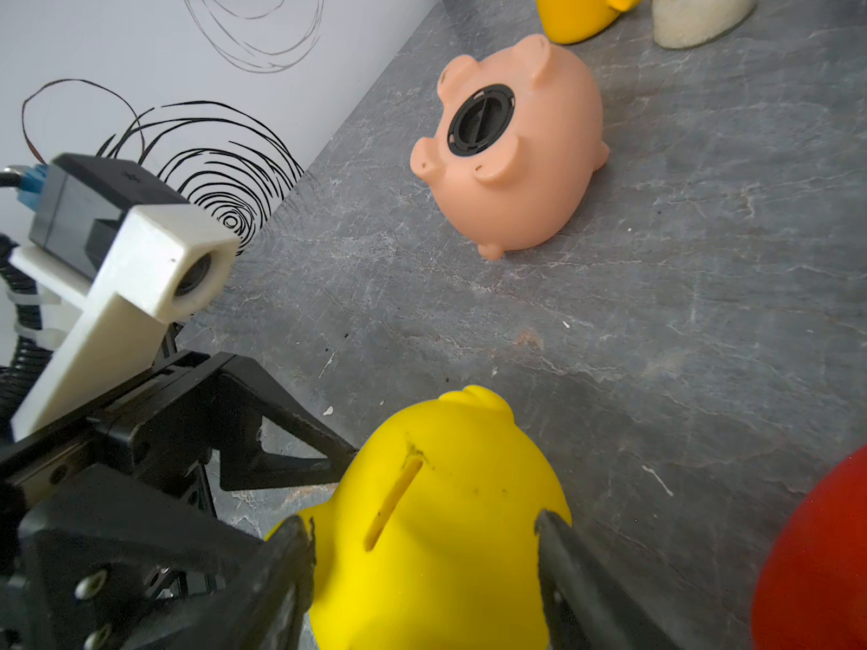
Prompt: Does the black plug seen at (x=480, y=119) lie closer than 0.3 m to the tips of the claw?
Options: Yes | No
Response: Yes

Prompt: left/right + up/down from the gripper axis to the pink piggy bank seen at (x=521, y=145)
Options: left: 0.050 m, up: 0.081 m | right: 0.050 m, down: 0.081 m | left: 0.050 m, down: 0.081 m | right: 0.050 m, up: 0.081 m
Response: right: 0.050 m, up: 0.081 m

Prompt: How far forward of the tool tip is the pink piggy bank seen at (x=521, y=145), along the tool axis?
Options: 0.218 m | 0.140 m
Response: 0.140 m

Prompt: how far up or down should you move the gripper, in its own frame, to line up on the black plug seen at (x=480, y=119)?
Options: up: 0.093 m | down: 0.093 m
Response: up: 0.093 m

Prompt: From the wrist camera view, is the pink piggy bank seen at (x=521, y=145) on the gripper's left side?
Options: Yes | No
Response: No

